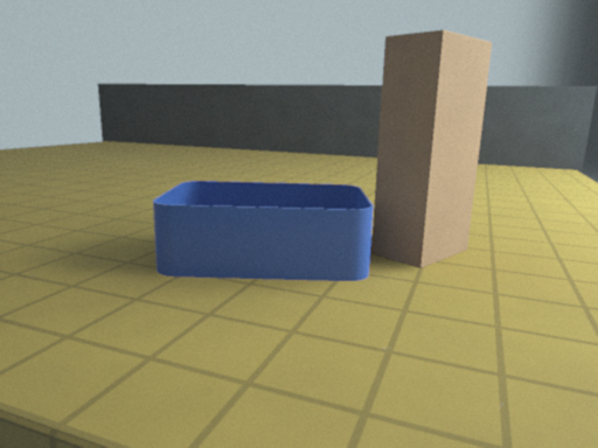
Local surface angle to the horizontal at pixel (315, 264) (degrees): 90
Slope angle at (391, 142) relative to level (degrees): 90
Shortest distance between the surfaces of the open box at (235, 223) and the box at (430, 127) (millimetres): 9
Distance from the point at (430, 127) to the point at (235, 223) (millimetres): 171
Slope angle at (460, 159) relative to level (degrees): 90
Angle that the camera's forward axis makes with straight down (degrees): 76
